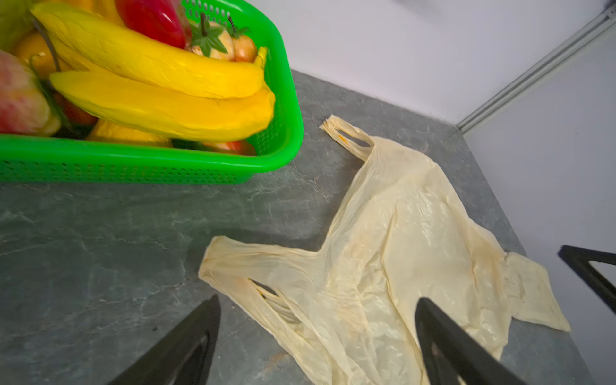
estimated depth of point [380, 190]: 0.337 m
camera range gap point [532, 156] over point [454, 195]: 0.199 m
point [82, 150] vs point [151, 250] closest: Point [82, 150]
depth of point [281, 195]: 0.309 m
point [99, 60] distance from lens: 0.180 m
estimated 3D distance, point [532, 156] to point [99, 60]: 0.900 m
